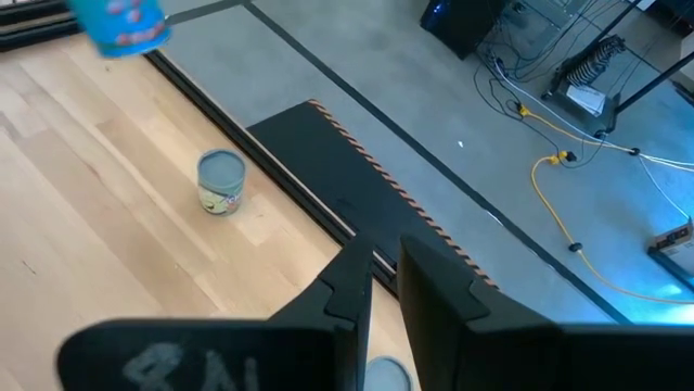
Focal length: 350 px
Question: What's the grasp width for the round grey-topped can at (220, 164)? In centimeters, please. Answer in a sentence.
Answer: The span of the round grey-topped can at (220, 164) from edge to edge is 5.8 centimeters.

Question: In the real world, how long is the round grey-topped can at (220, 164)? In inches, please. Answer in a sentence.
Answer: The longest measurement of the round grey-topped can at (220, 164) is around 3.8 inches.

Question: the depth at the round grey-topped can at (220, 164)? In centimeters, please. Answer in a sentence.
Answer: Seen from the camera, the round grey-topped can at (220, 164) lies at a depth of 48.2 centimeters.

